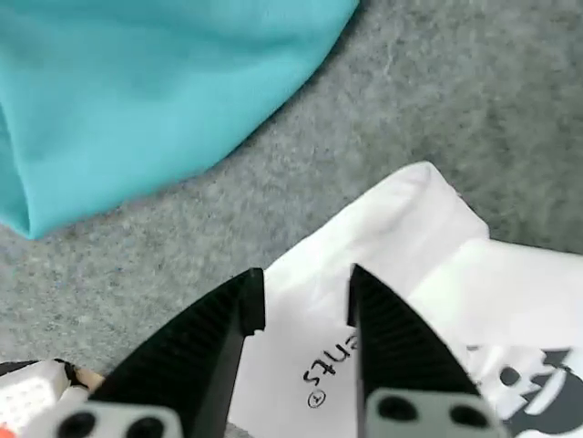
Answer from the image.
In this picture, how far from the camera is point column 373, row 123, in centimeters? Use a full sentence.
The depth of point column 373, row 123 is 17.2 cm.

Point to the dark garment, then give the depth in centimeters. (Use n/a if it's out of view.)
n/a

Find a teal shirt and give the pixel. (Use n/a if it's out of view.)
column 156, row 82

